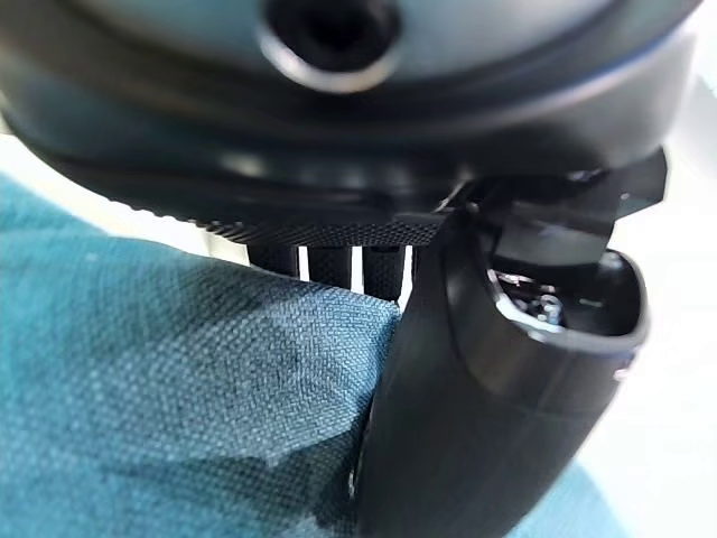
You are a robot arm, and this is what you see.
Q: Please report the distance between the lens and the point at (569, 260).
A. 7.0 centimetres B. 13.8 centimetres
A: A. 7.0 centimetres
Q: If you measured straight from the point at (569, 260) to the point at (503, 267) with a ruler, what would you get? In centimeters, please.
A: 1.3 centimetres
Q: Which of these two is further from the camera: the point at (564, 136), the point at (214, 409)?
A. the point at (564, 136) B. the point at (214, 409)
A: B. the point at (214, 409)
